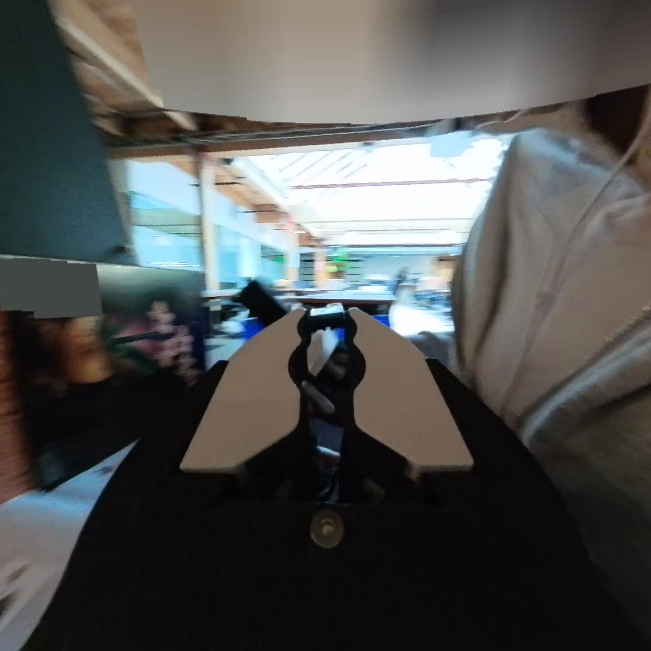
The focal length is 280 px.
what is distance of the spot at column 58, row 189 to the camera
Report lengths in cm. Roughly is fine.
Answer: 36 cm
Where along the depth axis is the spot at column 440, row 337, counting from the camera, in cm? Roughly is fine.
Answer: 37 cm
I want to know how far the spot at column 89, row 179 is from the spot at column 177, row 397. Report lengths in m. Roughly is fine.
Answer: 0.33 m
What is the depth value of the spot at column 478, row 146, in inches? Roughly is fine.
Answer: 167 in
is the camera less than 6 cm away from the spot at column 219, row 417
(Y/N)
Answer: N
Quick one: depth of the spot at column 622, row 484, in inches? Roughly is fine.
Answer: 5 in
